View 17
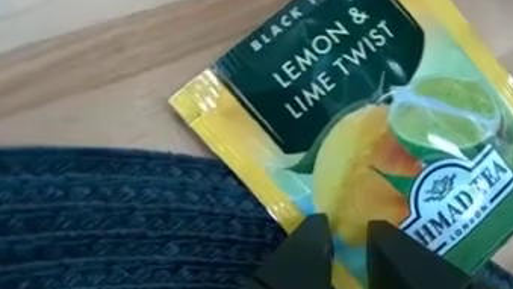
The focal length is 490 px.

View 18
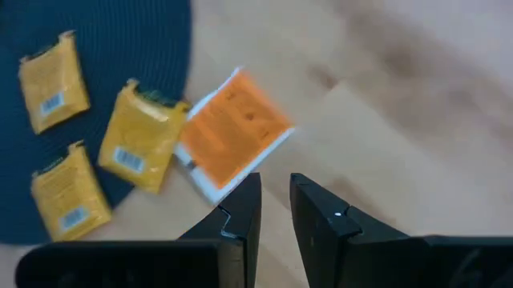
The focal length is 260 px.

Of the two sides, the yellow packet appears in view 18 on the left.
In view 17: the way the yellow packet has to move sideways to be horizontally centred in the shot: left.
